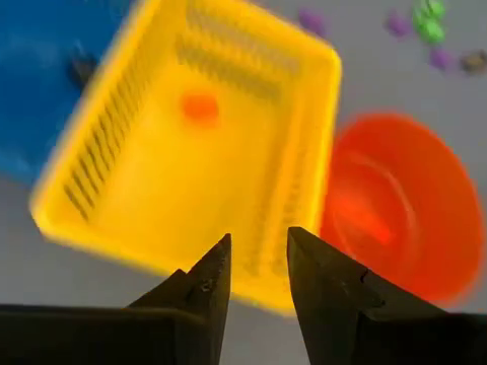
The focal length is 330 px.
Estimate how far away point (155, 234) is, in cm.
18.3
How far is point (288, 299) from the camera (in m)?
0.14
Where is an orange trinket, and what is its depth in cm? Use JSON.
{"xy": [197, 106], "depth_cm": 20.1}
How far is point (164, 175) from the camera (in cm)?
19.5
